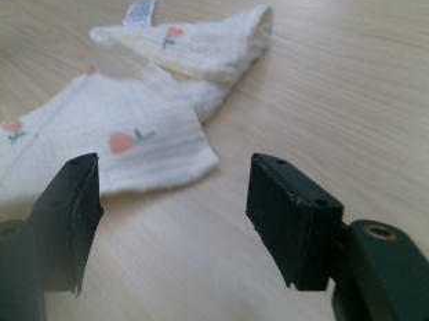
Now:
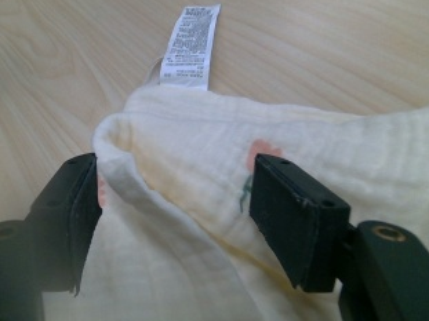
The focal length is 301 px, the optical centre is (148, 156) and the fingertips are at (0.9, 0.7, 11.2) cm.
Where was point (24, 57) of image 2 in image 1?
[29, 36]
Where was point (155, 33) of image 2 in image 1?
[116, 15]
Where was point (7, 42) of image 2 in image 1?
[14, 30]
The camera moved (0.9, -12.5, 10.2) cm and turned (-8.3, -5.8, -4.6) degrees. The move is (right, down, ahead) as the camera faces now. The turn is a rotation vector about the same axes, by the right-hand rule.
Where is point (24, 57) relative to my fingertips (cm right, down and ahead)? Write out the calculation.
Same point in image 1: (29, 36)
Lens distortion: small
Without the rotation = (29, 36) rotated by (8.3, 5.8, 4.6) degrees = (68, -21)
Shift in y = -21 − 57 = -78 px
Pixels from centre = -21 − 156 = -177 px
Depth = (focal length × move down − pixels from centre × move ahead) / shift = (301 × (-12.5) − (-177) × 10.2) / (-78) = (-3762.5 − (-1805.4)) / (-78) = -1957.1 / (-78) = 25.1 cm
Right of the camera = (x − centre x) × depth / focal length = (24 − 148) × 25.1 / 301 = -10.3 cm
Down from the camera = (y − centre y) × depth / focal length = (57 − 156) × 25.1 / 301 = -8.3 cm
From the fingertips = (right, down, depth) − fingertips = (-10.3, -8.3, 25.1) − (0.9, 0.7, 11.2) = (-11.2, -9.0, 13.9) cm
Between the fingers? no
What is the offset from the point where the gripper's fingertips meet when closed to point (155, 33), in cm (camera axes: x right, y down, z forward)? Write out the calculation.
Same point in image 1: (116, 15)
Lens distortion: small
Without the rotation = (116, 15) rotated by (8.3, 5.8, 4.6) degrees = (159, -43)
Shift in y = -43 − 33 = -76 px
Pixels from centre = -43 − 156 = -199 px
Depth = (focal length × move down − pixels from centre × move ahead) / shift = (301 × (-12.5) − (-199) × 10.2) / (-76) = (-3762.5 − (-2029.8)) / (-76) = -1732.7 / (-76) = 22.8 cm
Right of the camera = (x − centre x) × depth / focal length = (155 − 148) × 22.8 / 301 = 0.5 cm
Down from the camera = (y − centre y) × depth / focal length = (33 − 156) × 22.8 / 301 = -9.3 cm
From the fingertips = (right, down, depth) − fingertips = (0.5, -9.3, 22.8) − (0.9, 0.7, 11.2) = (-0.4, -10.0, 11.6) cm
Between the fingers? no
